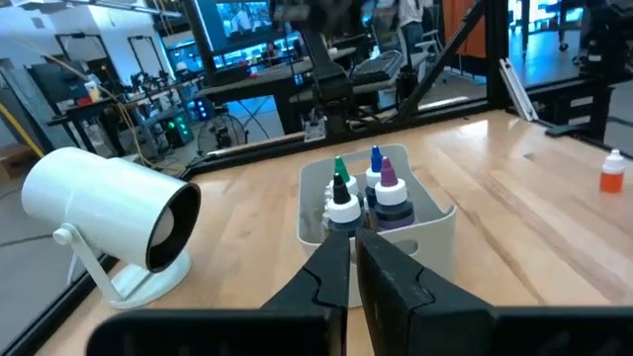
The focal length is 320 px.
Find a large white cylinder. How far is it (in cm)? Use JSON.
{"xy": [86, 191], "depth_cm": 33.0}
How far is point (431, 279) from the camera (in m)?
0.069
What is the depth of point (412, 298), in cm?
6.2
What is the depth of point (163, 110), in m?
4.329
